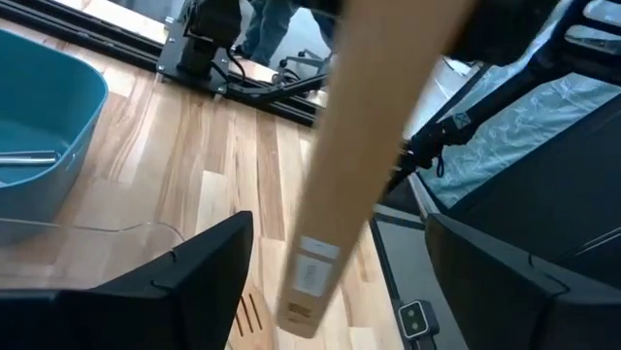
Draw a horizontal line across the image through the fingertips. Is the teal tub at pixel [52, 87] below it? no
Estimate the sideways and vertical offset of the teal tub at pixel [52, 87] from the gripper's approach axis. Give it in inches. left: 12.0 inches / up: 1.2 inches
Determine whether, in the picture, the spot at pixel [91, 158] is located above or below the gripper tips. above
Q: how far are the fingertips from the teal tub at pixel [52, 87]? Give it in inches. approx. 16.1 inches
